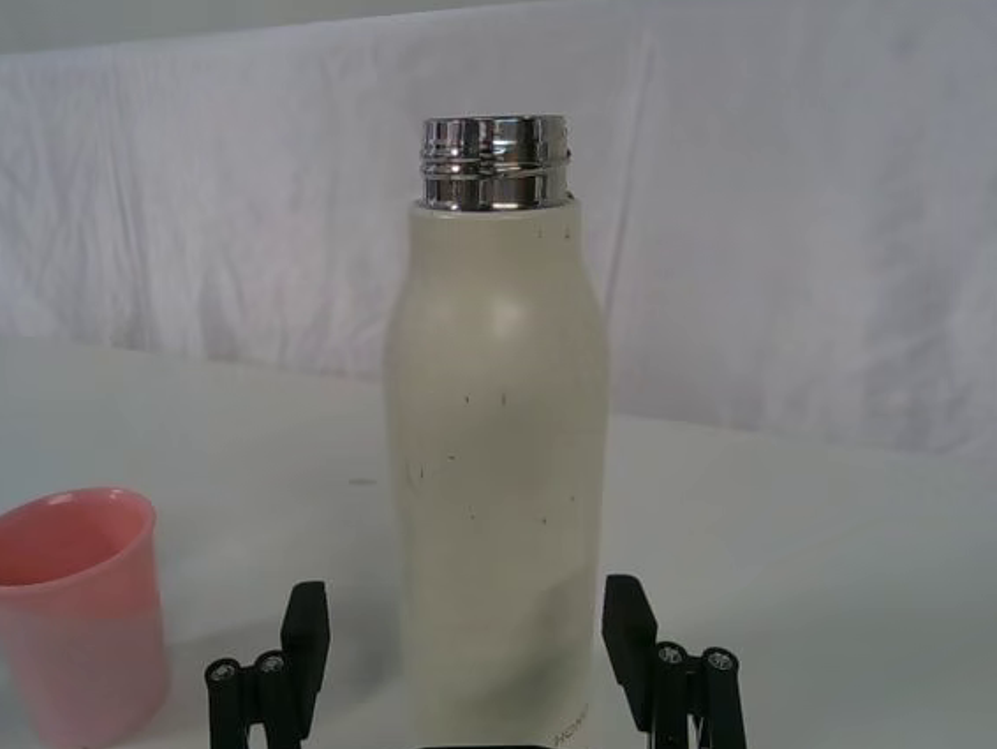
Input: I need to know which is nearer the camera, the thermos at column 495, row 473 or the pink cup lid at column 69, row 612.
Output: thermos
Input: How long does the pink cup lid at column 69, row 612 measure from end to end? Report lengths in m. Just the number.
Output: 0.102
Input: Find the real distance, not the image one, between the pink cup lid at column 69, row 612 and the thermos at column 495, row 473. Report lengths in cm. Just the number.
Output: 17.0
